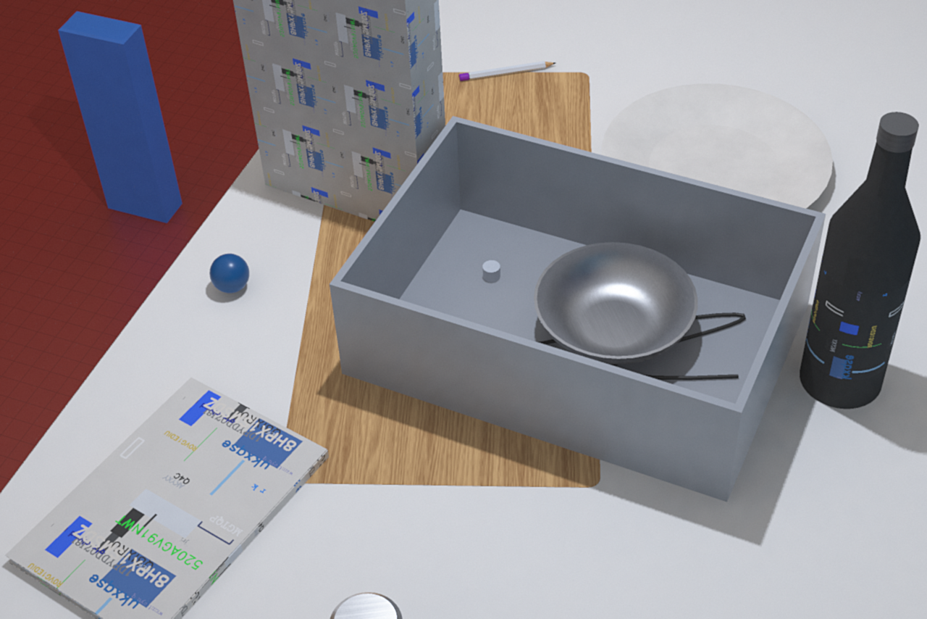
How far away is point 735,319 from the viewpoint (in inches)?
55.16

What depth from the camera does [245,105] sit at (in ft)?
10.314

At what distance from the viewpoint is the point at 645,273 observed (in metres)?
1.417

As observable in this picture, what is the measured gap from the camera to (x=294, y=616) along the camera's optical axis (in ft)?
3.898

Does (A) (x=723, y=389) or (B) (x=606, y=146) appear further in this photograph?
(B) (x=606, y=146)

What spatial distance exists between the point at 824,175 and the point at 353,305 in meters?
0.546

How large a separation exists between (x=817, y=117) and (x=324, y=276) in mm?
588

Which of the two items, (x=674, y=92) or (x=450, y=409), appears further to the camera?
(x=674, y=92)

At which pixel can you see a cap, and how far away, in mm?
[491, 271], 1439 mm

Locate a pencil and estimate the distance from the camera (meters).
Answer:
(505, 70), 1.687 meters

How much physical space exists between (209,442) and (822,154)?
2.353 ft

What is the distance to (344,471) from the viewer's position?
1291 millimetres

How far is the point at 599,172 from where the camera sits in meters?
1.405

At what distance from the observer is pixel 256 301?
1.445 meters

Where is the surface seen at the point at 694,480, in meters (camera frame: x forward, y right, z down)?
(1.253, 0.200, 0.149)

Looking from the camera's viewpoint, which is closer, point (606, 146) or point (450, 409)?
point (450, 409)

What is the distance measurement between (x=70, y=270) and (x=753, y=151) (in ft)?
5.361

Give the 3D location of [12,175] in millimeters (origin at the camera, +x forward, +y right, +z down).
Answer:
(3004, -939, -278)

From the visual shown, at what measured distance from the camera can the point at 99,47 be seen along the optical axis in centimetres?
259.9
